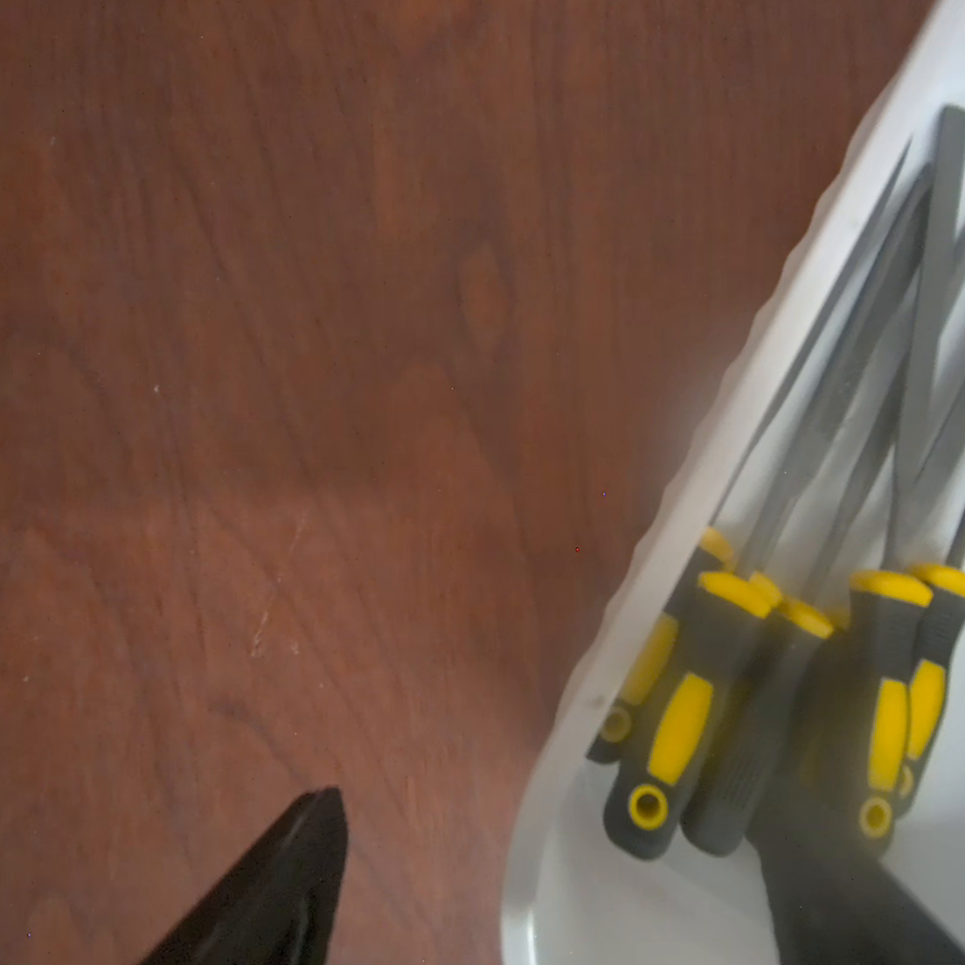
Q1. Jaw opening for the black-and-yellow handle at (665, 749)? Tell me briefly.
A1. Roughly 18 millimeters.

